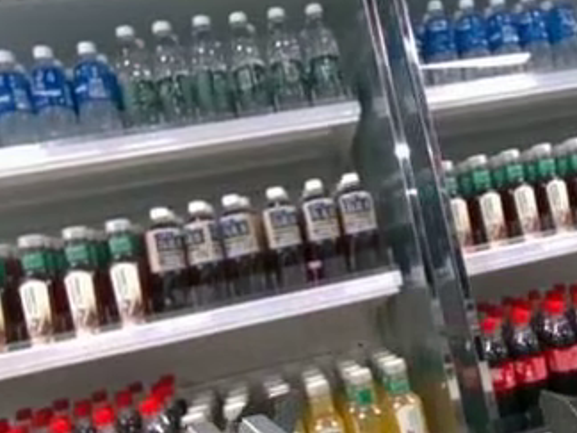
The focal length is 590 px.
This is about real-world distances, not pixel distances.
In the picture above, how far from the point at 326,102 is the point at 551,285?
701 millimetres

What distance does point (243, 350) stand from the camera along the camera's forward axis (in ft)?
4.340

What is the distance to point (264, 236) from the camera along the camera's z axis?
1.108 m

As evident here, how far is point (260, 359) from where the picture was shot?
52.13 inches

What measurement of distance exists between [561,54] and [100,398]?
1203mm

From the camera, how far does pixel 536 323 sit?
1081 millimetres

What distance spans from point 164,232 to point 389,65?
0.488 m

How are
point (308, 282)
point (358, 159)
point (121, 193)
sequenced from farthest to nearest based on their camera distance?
point (121, 193) > point (358, 159) > point (308, 282)

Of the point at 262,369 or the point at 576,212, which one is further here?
the point at 262,369

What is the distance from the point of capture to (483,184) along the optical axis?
3.720 feet

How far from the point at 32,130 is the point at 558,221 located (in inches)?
39.88

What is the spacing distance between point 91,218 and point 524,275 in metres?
1.001

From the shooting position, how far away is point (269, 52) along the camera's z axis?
1.220 metres

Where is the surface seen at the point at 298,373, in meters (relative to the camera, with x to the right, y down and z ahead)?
(0.023, 0.337, 1.257)

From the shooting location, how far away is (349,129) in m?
1.199

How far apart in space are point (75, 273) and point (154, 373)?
0.363 metres

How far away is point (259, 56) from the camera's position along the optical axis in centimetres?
122.6

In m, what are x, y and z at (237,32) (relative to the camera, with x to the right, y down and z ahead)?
(-0.095, -0.364, 1.234)

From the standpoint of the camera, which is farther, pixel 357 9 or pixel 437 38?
pixel 437 38

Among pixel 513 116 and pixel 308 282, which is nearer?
pixel 308 282

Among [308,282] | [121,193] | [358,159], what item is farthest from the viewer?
[121,193]

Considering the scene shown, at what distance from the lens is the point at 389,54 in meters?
1.092

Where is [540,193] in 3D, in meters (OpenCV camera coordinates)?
(0.512, -0.049, 1.139)
